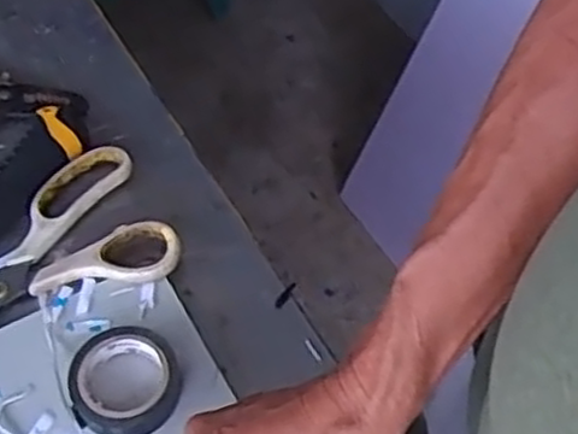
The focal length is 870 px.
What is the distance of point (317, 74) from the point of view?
5.459 ft

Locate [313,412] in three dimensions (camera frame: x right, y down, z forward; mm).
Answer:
(10, 83, 369)

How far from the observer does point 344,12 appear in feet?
5.647

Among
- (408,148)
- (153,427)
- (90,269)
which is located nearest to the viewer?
(153,427)

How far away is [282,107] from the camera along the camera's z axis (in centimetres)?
162.4

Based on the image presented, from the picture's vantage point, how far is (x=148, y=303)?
1.654 feet

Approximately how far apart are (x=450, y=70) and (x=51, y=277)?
84.8 cm

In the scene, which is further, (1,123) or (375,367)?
(1,123)

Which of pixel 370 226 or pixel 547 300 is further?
pixel 370 226

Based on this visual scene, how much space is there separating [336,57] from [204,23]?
27.7 cm

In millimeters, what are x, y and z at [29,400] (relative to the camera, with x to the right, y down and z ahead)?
(-141, 100, 468)

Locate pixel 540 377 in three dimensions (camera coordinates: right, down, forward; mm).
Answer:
(79, 51, 276)

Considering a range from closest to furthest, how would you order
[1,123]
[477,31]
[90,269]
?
1. [90,269]
2. [1,123]
3. [477,31]

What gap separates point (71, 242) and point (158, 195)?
63 mm

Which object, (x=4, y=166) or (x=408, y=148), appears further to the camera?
(x=408, y=148)

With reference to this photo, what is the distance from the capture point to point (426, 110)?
1.282 m

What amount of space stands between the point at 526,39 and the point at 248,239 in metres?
0.234

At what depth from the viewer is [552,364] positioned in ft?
0.890

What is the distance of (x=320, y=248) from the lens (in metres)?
1.418

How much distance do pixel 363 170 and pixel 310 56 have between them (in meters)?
0.379

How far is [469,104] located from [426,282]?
89.9 cm

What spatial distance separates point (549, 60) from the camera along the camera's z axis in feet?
1.167

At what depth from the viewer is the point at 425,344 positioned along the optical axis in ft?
1.199
